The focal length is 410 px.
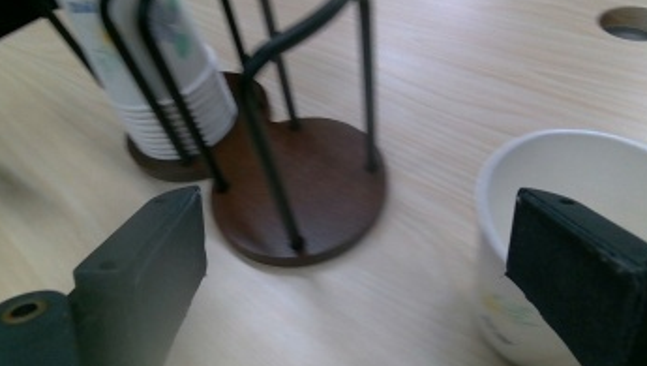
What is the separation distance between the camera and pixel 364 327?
7.55 inches

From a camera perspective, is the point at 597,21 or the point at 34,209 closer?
the point at 34,209

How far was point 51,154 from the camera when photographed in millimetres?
310

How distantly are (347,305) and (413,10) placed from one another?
28.1 cm

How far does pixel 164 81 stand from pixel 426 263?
0.15 meters

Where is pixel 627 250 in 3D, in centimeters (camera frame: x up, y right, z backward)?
(-1.1, 5.1, -6.8)

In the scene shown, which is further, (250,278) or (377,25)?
(377,25)

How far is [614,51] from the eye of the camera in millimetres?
293

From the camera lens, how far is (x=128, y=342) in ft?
0.22

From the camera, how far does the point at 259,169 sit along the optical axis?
25.2cm

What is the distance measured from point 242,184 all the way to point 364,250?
8.4 centimetres

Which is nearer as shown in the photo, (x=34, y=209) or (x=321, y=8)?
(x=321, y=8)

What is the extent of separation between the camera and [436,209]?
9.00 inches

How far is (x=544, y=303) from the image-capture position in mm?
85

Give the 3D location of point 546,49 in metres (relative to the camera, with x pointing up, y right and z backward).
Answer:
(0.100, 0.167, -0.305)

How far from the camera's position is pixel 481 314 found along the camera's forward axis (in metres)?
0.17

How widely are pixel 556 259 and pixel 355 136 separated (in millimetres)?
184

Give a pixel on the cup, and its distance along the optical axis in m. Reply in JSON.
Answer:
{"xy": [631, 184], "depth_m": 0.146}
